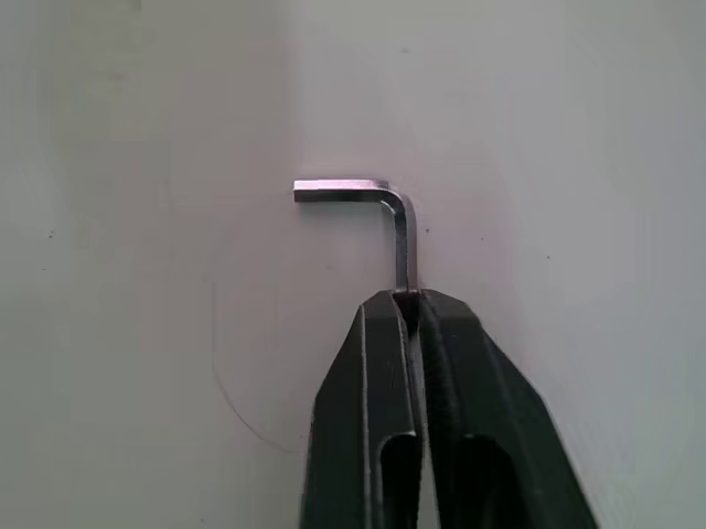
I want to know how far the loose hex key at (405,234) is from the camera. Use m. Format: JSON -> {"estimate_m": 0.104}
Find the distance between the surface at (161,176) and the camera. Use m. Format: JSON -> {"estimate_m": 0.105}
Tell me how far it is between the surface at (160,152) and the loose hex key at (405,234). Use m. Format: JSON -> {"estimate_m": 0.063}
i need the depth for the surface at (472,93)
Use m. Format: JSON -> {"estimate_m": 0.110}
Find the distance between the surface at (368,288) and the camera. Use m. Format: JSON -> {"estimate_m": 0.103}
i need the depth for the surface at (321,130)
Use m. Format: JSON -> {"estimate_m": 0.108}
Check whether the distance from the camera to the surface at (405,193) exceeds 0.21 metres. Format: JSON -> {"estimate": false}
